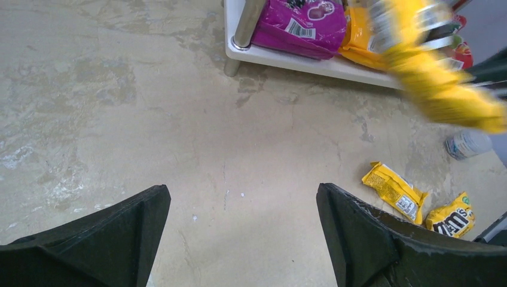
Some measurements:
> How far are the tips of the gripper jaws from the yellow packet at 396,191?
~366mm
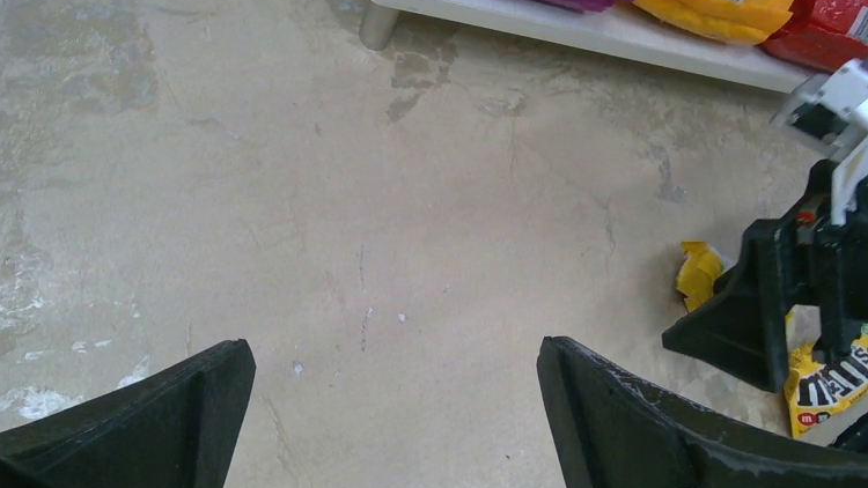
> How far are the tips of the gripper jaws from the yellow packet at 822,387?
~405mm
